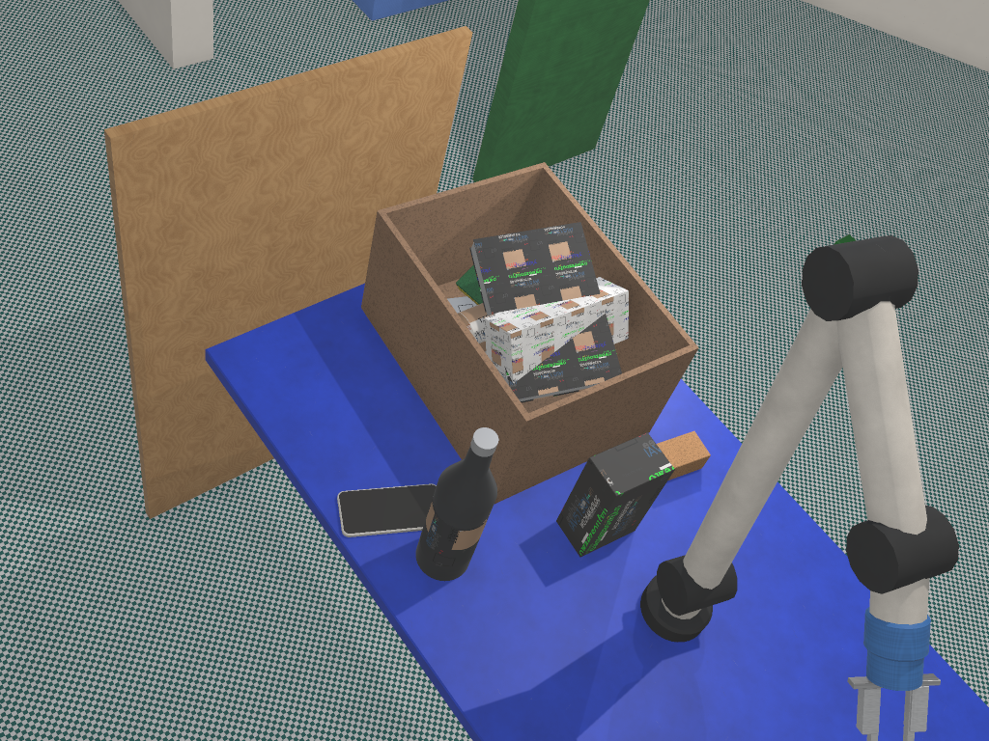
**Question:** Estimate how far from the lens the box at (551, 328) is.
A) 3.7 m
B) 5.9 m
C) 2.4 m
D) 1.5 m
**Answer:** D)

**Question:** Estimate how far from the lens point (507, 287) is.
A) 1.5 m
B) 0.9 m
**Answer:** A)

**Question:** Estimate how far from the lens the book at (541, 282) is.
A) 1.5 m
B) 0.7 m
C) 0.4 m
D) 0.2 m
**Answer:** A)

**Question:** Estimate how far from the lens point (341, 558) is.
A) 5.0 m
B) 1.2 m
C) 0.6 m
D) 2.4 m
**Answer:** D)

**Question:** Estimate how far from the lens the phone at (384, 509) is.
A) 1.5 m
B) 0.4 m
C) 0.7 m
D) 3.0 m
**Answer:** A)

